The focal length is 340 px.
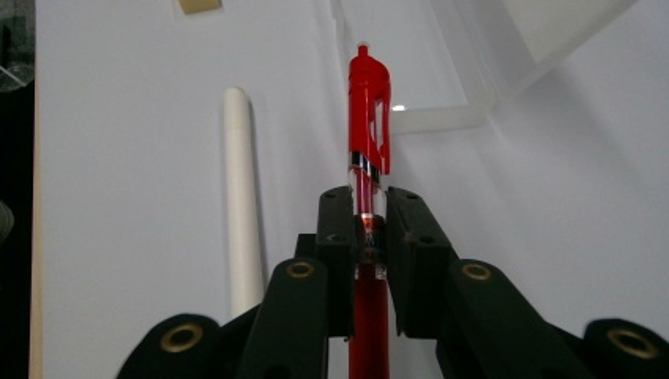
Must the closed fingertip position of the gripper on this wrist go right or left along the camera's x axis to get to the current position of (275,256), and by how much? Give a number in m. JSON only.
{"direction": "left", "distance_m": 0.035}

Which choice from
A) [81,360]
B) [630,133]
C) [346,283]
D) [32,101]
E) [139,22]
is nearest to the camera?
[346,283]

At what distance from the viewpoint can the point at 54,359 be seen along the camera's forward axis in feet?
0.440

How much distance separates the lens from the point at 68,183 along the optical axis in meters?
0.168

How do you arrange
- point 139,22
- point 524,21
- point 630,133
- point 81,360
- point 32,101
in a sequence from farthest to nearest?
point 32,101
point 139,22
point 630,133
point 524,21
point 81,360

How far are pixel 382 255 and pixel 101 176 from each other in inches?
6.02

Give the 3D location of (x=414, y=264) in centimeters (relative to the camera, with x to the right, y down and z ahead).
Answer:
(1.6, 1.5, 7.0)

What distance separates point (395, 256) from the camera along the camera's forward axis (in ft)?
0.270

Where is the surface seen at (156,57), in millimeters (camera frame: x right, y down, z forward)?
(-106, -79, 204)

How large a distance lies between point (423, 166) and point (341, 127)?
48 mm

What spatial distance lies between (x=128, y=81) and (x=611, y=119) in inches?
10.75

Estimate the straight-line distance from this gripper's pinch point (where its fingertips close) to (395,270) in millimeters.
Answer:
34

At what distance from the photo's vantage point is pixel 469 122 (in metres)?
0.185

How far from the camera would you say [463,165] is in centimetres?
17.5

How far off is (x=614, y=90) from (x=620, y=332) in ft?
0.663

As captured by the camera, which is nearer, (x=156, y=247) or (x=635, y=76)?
(x=156, y=247)

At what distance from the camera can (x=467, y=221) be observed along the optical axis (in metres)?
0.162

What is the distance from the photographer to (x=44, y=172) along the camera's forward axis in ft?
0.558

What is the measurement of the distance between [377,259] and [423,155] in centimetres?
10.1

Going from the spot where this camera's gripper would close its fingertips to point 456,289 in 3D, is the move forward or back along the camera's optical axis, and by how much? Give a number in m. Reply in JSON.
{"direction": "back", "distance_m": 0.050}

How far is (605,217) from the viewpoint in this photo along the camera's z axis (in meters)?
0.163

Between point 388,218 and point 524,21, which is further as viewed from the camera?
point 524,21

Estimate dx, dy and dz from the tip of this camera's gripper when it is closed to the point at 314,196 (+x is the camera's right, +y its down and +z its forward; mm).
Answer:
(-18, -3, 54)

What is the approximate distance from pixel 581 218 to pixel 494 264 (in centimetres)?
5.1

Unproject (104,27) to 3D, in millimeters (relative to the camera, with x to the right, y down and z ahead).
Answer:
(-144, -102, 214)

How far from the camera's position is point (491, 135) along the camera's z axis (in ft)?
0.601

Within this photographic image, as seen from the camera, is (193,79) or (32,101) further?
(32,101)
